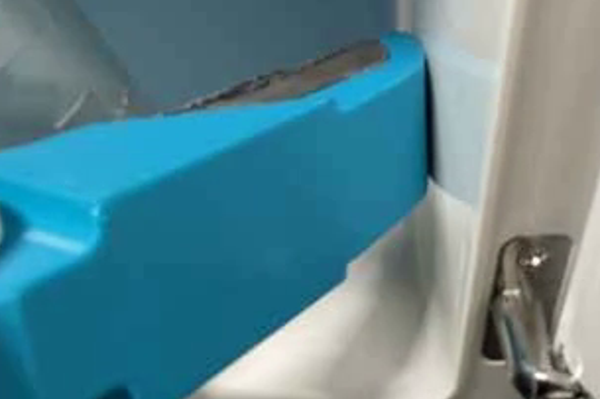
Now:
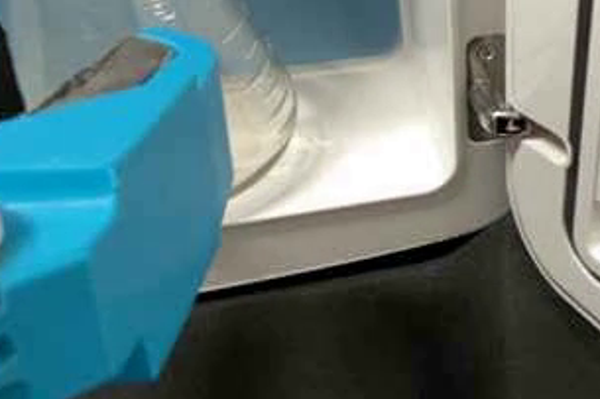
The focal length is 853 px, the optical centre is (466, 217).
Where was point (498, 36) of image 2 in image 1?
[559, 240]
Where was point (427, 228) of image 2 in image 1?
out of view
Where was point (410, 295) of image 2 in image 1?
out of view
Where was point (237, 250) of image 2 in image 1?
out of view
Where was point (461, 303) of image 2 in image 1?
out of view
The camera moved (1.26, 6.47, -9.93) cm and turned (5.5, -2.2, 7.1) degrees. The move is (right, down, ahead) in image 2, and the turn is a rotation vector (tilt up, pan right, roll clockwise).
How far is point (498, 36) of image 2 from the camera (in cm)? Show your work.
Match in image 1: (559, 240)
Lens distortion: small
With the camera's turn undone = (559, 240) rotated by (-5.5, 2.2, -7.1) degrees = (600, 309)
Shift in y = 309 - 36 = 273 px
Pixels from centre = 309 - 217 = 92 px
Depth = (focal length * move down - pixels from centre * move ahead) / shift = (853 * 6.47 - 92 * (-9.93)) / 273 = (5518.91 - (-913.56)) / 273 = 6432.47 / 273 = 23.6 cm
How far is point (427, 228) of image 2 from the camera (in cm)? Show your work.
Match in image 1: out of view, so can't triangulate
Estimated depth ≈ 27.6 cm
